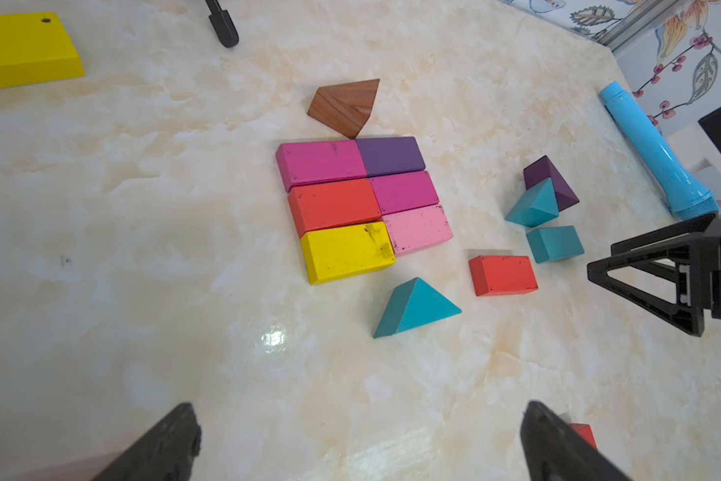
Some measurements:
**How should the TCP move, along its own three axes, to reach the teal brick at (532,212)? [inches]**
Right 6.3 in, then down 1.4 in, then forward 8.8 in

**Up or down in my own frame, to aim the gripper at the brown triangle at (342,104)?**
Up

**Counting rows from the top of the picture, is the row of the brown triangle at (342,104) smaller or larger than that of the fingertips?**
Smaller

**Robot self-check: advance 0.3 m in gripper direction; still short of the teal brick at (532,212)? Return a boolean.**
False

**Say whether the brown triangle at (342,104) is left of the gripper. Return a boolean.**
True

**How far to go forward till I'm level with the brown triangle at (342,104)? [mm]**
195 mm

